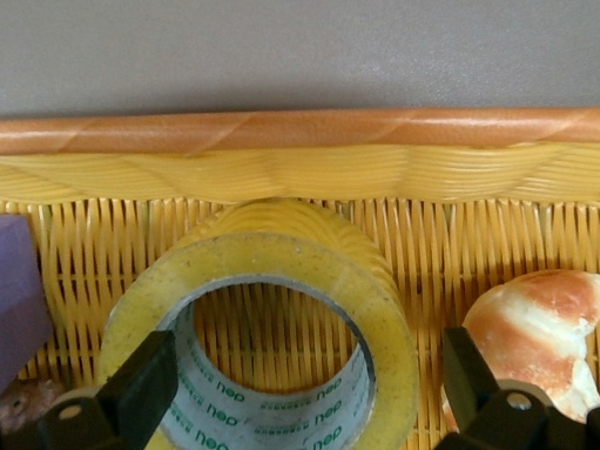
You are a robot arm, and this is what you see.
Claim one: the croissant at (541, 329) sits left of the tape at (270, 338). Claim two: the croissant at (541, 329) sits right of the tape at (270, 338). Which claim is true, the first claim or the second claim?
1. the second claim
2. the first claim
1.
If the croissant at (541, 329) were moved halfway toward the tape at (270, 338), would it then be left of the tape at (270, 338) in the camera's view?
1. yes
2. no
2.
